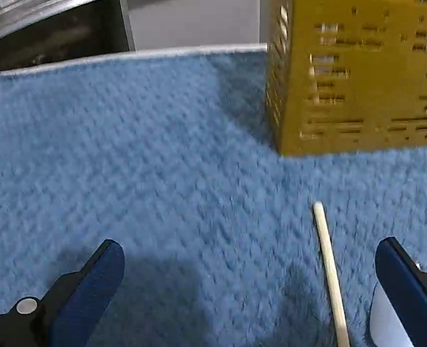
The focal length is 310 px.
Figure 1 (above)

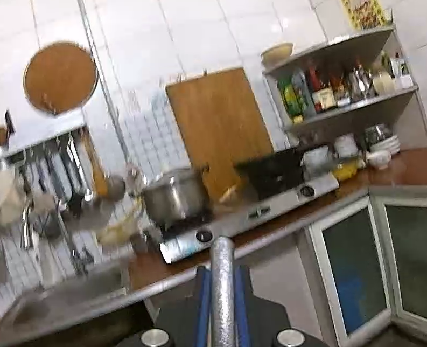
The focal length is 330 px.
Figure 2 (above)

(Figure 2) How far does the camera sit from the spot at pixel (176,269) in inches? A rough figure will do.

about 40 in

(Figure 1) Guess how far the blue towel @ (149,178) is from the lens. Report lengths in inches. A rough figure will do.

about 9 in

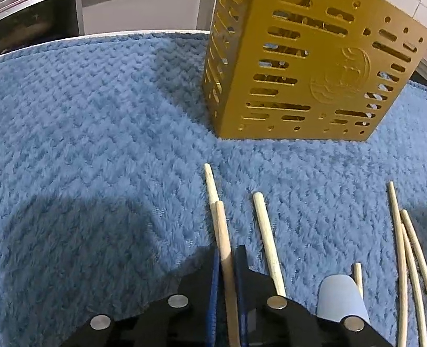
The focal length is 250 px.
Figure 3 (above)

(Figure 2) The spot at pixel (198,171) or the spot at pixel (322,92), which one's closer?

the spot at pixel (198,171)

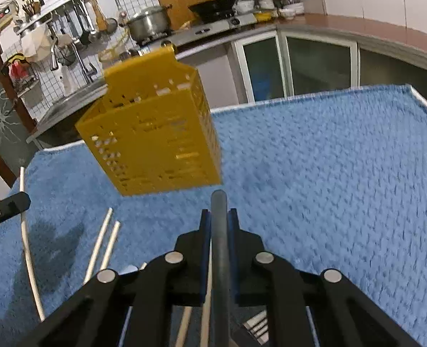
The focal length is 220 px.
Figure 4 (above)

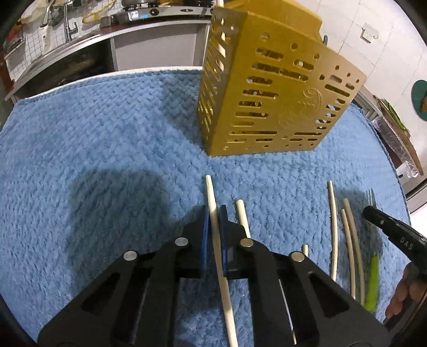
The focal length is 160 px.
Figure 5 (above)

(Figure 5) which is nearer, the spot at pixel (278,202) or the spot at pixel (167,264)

the spot at pixel (167,264)

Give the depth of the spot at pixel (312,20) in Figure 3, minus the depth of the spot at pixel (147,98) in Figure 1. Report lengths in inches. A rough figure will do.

-7 in

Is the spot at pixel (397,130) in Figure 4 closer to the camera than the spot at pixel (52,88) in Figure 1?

yep

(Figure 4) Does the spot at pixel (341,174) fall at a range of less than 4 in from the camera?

nope

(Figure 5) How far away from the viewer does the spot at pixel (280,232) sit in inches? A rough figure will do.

about 5 in

